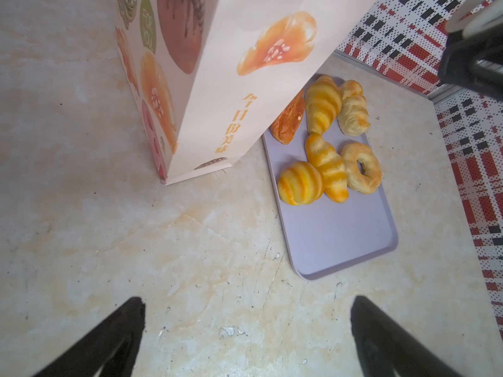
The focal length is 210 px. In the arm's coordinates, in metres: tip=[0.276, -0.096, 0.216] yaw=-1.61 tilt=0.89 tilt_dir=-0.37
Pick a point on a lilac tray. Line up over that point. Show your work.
Lilac tray: at (337, 235)
Going straight down, the gripper lands at: (185, 287)
Error right in the picture ≈ 0.262 m
Error up in the picture ≈ 0.075 m
Picture right, in the arm's axes = (cos(yaw), sin(yaw)) = (cos(-1.61), sin(-1.61)) = (-0.039, -0.999)
Picture up, in the arm's axes = (-sin(yaw), cos(yaw)) = (0.999, -0.039)
Move = error right × picture right + error up × picture up = 0.262 × (-0.039, -0.999) + 0.075 × (0.999, -0.039) = (0.065, -0.265) m
New position = tip + move = (0.276, -0.096) + (0.065, -0.265) = (0.341, -0.361) m
Length of the move = √(0.065² + (-0.265)²) = 0.273 m
Lined up before moving (within 0.02 m)? 0.273 ≥ 0.02, so no
